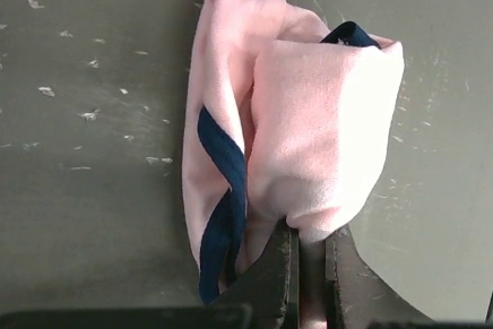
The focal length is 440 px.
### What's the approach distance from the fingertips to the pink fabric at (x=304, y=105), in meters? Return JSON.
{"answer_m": 0.006}

